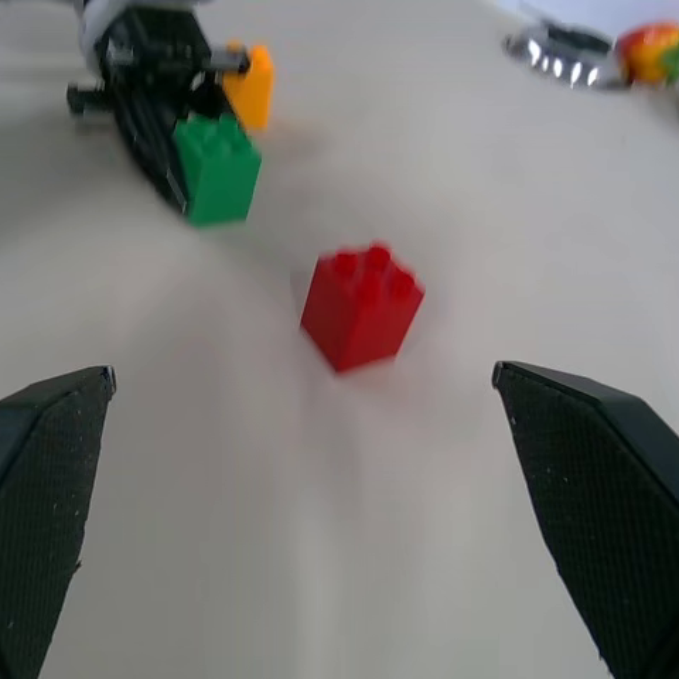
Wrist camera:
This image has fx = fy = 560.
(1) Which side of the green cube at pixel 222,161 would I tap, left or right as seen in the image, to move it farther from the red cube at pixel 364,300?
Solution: right
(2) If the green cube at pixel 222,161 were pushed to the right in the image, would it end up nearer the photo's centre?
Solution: yes
